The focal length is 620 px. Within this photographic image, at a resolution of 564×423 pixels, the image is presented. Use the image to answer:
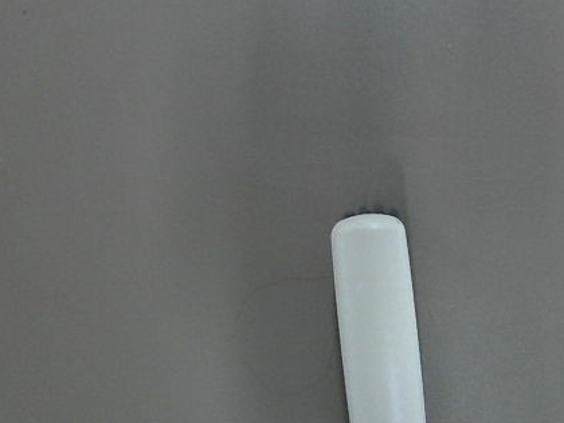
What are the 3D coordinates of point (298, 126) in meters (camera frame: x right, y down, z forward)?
(0.010, -0.050, 0.367)

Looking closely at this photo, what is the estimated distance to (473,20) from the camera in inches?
13.51

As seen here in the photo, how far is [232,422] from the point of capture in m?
0.385

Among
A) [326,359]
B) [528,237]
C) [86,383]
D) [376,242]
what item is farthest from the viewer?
[86,383]

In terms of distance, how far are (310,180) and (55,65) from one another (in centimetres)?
17.5

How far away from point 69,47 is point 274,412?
25.6cm

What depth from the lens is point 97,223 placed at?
0.395m

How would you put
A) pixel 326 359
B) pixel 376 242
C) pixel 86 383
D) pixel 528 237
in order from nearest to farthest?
1. pixel 376 242
2. pixel 528 237
3. pixel 326 359
4. pixel 86 383

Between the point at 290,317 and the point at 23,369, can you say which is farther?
the point at 23,369

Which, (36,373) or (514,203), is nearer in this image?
(514,203)

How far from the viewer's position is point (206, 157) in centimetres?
37.9

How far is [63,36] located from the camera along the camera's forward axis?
0.392 metres

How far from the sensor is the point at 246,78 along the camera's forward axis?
1.217 feet

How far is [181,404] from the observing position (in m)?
0.391

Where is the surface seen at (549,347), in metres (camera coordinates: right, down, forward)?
(0.152, 0.077, 0.346)

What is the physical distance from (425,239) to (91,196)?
8.07 inches

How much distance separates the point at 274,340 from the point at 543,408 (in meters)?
0.159

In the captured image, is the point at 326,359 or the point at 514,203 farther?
the point at 326,359

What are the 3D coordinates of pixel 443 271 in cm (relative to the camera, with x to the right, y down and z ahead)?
(9.4, 3.5, 35.5)

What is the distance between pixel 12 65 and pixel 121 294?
159mm

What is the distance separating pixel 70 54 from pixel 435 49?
0.223 metres

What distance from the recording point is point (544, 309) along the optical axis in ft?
1.132

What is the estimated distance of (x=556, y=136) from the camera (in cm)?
33.8
